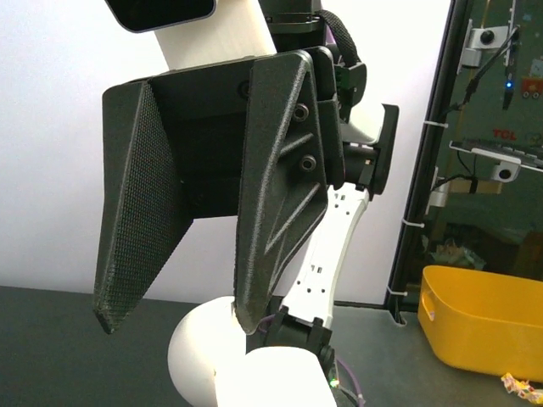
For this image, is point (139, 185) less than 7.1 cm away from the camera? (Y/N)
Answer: N.
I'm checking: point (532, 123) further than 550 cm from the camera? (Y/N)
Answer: N.
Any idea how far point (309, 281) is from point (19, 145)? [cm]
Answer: 60.7
